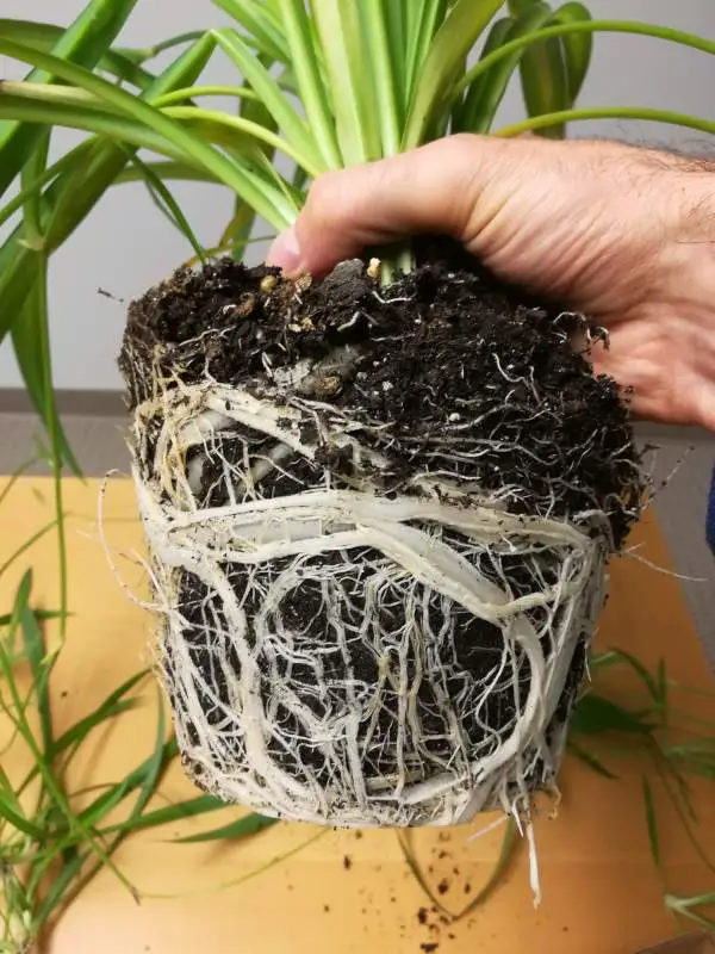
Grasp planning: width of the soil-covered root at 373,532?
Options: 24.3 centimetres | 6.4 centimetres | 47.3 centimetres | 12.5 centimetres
12.5 centimetres
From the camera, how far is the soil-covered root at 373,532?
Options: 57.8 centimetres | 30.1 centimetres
30.1 centimetres
